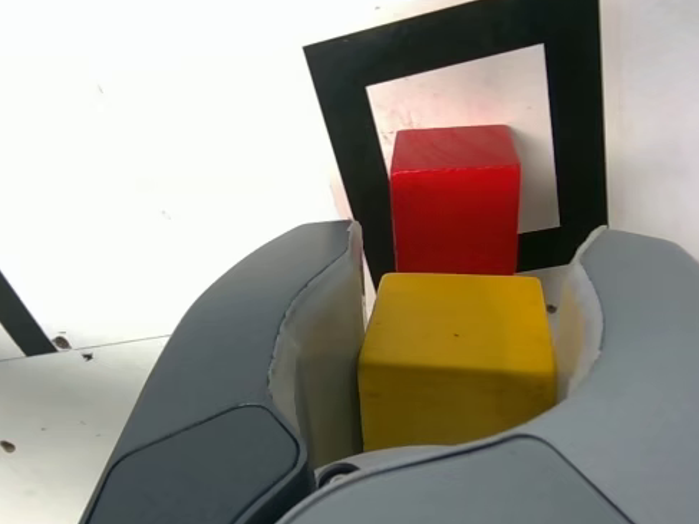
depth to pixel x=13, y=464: 342 millimetres
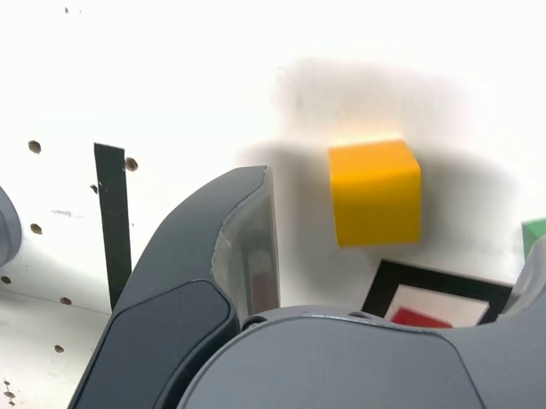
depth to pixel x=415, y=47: 166 millimetres
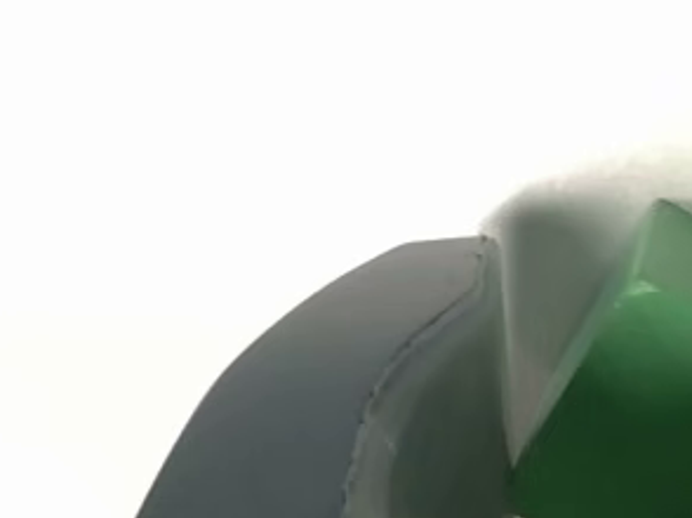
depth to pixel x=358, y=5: 151 millimetres
